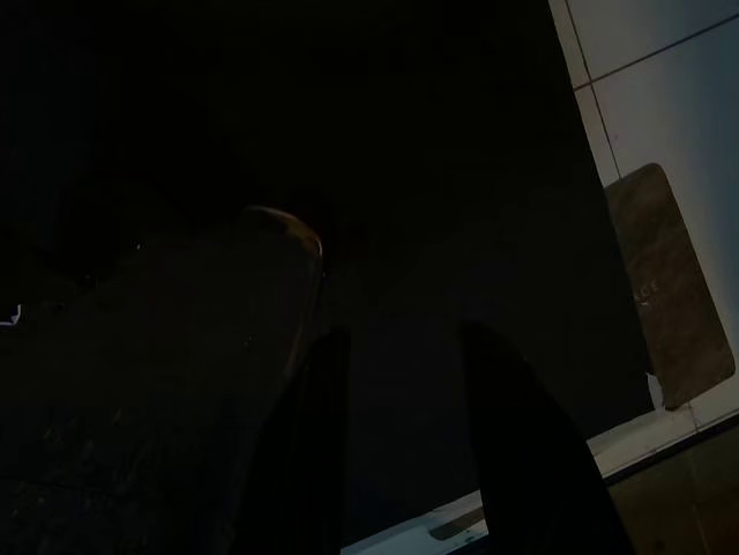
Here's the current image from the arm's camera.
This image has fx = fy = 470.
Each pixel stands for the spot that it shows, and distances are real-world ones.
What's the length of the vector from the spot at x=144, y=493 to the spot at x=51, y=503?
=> 14 mm
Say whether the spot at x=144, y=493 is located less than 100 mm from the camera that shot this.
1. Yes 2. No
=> 1
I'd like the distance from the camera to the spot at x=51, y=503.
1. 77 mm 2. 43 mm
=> 1
